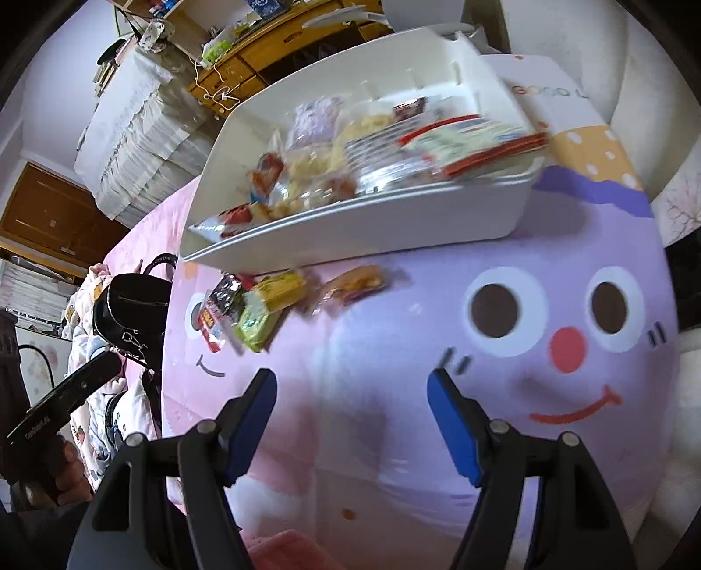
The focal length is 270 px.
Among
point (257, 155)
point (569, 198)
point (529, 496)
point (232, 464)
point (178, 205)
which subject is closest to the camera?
point (232, 464)

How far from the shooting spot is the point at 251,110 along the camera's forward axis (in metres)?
0.292

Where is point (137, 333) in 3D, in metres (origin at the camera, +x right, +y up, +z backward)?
(-0.528, -0.077, -0.502)

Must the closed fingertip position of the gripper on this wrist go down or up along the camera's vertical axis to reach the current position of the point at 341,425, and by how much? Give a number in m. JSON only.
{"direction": "down", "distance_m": 0.069}

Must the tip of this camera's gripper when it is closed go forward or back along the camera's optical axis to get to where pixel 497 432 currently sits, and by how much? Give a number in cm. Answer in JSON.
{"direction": "back", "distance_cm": 6.0}

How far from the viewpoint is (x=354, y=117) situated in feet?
0.802

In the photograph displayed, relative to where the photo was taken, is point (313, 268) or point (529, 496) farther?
point (313, 268)

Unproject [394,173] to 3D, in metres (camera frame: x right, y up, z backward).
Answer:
(0.030, 0.091, -0.174)

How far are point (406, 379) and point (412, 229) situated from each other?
0.364 ft

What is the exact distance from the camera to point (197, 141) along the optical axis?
1087 millimetres

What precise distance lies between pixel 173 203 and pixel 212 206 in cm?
76.8

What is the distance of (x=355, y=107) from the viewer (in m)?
0.245

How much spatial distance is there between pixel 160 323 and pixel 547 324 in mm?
751

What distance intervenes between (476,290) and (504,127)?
12.0 centimetres

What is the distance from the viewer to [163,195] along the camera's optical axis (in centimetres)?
144.2

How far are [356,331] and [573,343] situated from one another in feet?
0.583

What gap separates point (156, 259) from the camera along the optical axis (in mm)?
658

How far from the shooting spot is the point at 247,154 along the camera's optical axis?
318 mm

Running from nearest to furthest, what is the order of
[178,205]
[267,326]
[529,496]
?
[529,496] → [267,326] → [178,205]

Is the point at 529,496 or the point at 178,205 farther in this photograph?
the point at 178,205

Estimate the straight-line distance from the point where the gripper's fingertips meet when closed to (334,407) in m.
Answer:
0.105

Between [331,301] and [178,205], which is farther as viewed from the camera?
[178,205]

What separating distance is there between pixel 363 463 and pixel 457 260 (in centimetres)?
18.3

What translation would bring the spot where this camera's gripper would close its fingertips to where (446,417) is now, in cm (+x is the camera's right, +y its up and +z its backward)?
(3.5, -0.7, 3.9)

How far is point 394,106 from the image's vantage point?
22.6cm

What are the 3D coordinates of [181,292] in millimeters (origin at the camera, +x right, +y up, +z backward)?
(-282, 15, -379)

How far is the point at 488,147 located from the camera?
10.3 centimetres
